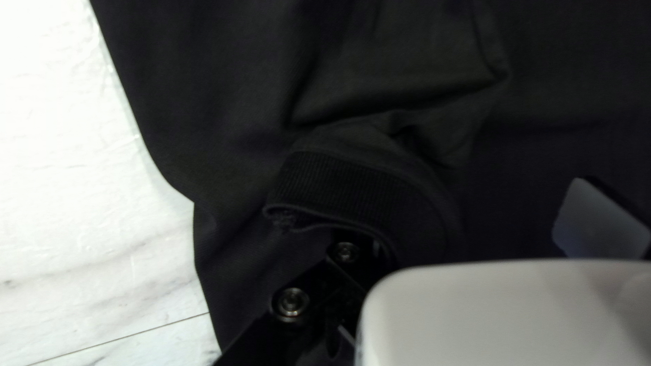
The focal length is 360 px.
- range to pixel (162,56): 12.9 centimetres.
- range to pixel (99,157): 14.0 centimetres.
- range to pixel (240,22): 13.1 centimetres.
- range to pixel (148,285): 15.9 centimetres.
